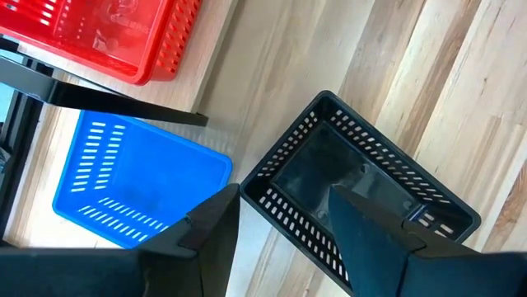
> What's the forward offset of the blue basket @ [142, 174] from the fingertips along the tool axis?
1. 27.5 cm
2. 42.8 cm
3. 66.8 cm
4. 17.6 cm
4
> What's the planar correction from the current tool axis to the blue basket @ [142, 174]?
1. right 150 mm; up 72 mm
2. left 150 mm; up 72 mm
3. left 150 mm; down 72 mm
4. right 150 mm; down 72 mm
3
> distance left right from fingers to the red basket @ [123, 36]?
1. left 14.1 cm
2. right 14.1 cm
1
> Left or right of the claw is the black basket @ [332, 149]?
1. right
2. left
1
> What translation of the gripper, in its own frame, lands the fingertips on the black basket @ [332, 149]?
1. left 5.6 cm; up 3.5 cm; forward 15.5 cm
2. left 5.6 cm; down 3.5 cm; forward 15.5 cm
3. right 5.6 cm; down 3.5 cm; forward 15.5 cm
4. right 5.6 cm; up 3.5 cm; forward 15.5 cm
3
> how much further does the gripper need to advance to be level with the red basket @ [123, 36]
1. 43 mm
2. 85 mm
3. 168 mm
3
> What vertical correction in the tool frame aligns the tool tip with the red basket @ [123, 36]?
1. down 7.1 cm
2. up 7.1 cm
2
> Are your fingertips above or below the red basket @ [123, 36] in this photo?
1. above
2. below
2
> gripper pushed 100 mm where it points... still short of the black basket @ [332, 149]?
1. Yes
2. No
1
